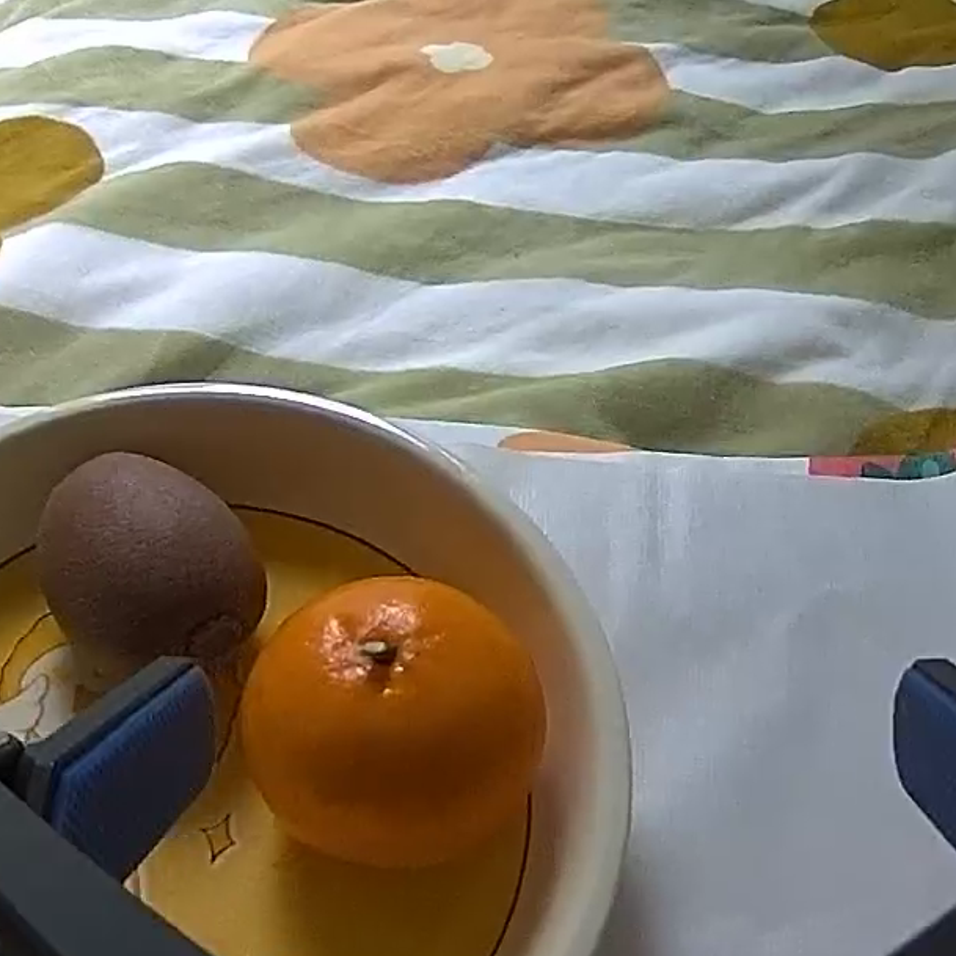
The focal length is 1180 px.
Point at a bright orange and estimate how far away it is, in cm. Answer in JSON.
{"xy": [393, 718], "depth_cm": 20.8}
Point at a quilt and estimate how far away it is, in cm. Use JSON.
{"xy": [371, 186], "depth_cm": 69.6}
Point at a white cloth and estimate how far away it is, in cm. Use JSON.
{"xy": [779, 594], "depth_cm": 29.3}
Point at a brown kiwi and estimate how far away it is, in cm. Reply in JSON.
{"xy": [146, 556], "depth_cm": 24.7}
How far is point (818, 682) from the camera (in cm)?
27.5
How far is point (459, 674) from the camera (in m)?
0.21
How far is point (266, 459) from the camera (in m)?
0.29
